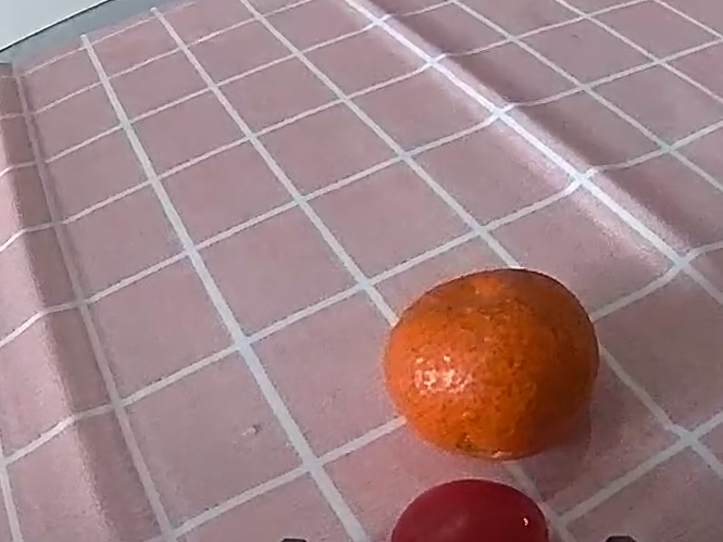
**Question:** Planning a pinch grasp on the orange at (495, 355): how wide is it, in mm? Reply in plain English.
**Answer:** roughly 47 mm

**Question:** The orange at (495, 355) is how far from the pink cloth at (66, 340), in mm? Reply in plain English.
**Answer:** They're about 137 mm apart.

**Question:** Compute the depth of the pink cloth at (66, 340) in camera coordinates. I need it in mm. Reply in plain English.
**Answer:** Its depth is about 224 mm.

